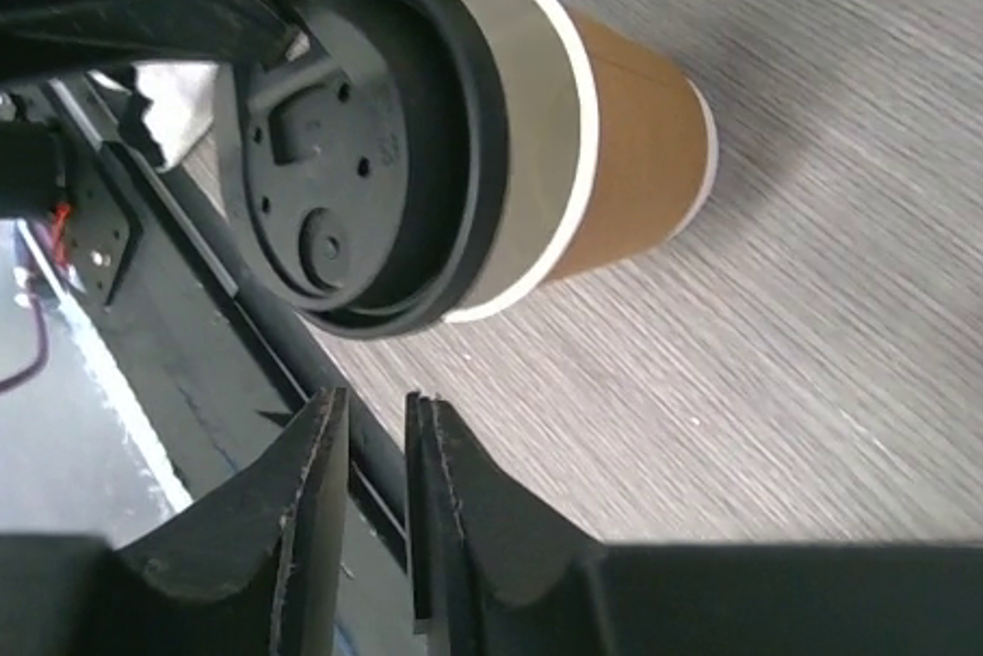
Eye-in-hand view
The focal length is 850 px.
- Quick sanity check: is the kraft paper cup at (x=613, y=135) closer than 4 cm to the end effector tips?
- No
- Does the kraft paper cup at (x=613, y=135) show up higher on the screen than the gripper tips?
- Yes
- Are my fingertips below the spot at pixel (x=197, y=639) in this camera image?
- No
